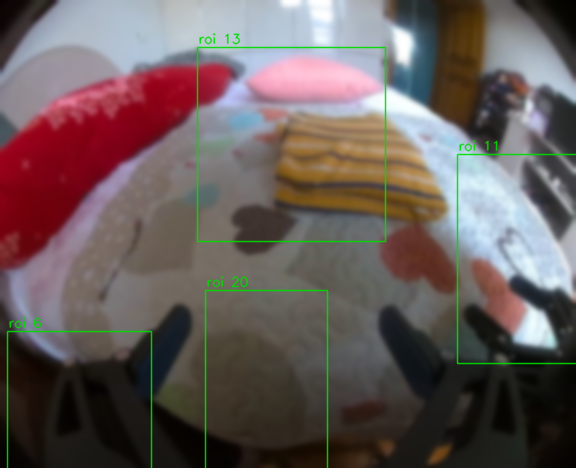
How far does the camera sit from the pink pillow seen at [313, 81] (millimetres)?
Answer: 528 millimetres
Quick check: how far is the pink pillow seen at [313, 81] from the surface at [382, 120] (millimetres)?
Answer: 354 millimetres
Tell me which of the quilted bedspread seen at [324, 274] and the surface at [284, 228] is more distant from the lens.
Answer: the surface at [284, 228]
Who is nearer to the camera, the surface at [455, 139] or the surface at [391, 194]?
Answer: the surface at [391, 194]
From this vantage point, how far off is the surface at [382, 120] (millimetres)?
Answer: 310 millimetres
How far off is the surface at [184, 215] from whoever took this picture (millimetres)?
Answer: 251 millimetres
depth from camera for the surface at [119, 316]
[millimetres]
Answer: 161 millimetres
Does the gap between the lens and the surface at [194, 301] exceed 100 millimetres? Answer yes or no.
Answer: yes
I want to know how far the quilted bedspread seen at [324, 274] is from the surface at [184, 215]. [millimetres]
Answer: 180 millimetres
